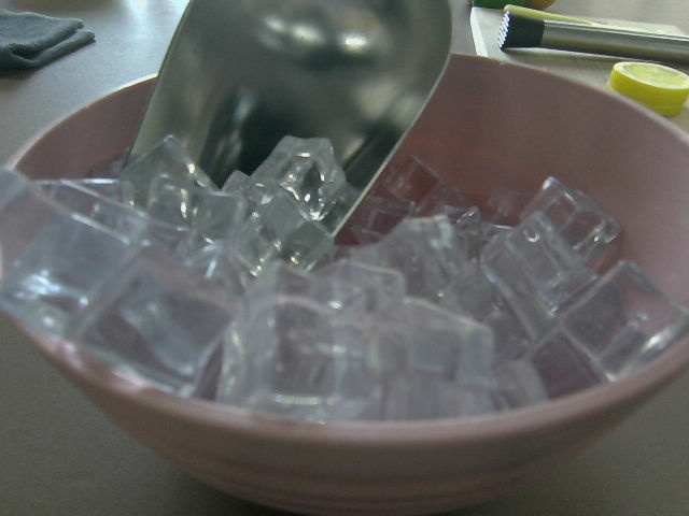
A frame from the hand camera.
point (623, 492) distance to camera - 172 mm.
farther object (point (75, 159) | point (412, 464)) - Point (75, 159).
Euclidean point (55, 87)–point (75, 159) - 295 mm.
